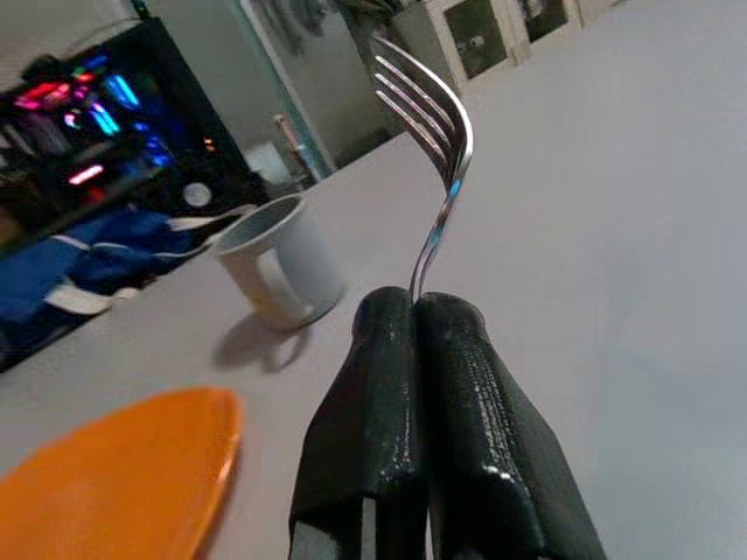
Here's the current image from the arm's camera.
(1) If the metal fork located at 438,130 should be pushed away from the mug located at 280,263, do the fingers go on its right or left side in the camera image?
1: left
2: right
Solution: 1: left
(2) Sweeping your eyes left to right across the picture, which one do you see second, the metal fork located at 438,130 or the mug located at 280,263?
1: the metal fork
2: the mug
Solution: 1: the metal fork
